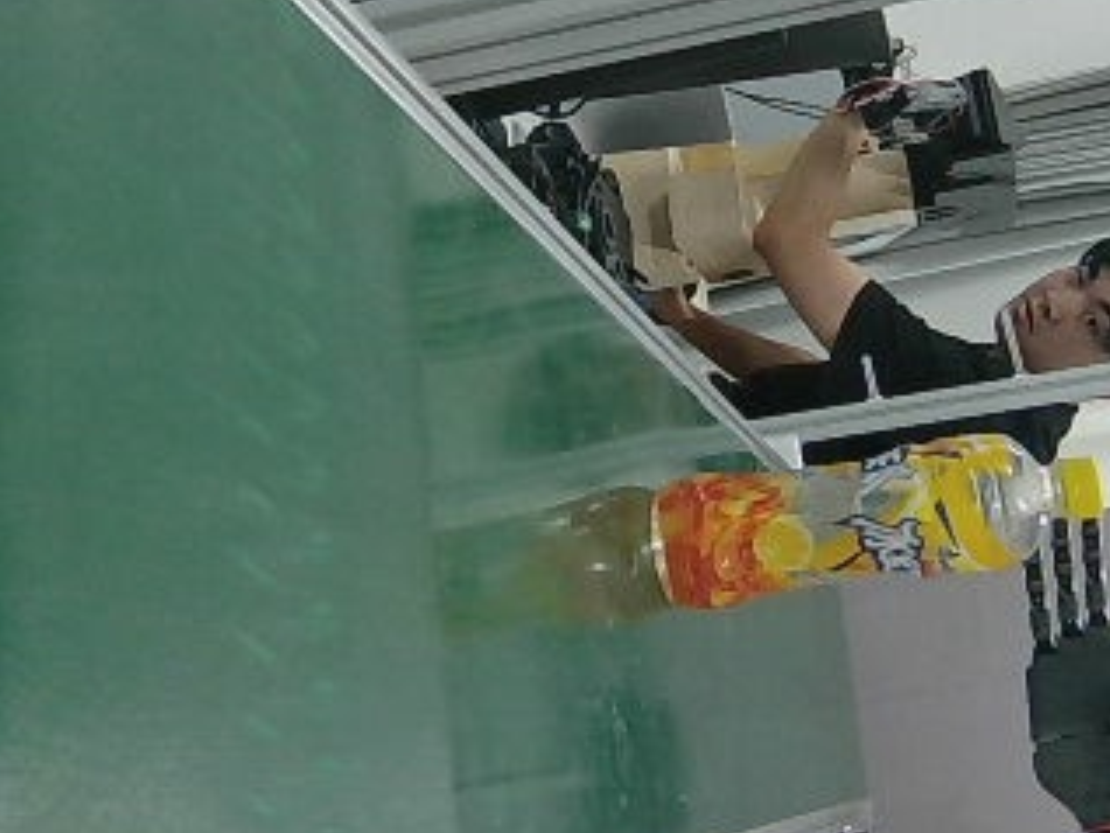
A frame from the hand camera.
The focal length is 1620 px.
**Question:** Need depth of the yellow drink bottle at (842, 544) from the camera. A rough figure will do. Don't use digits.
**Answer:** eighty-three centimetres

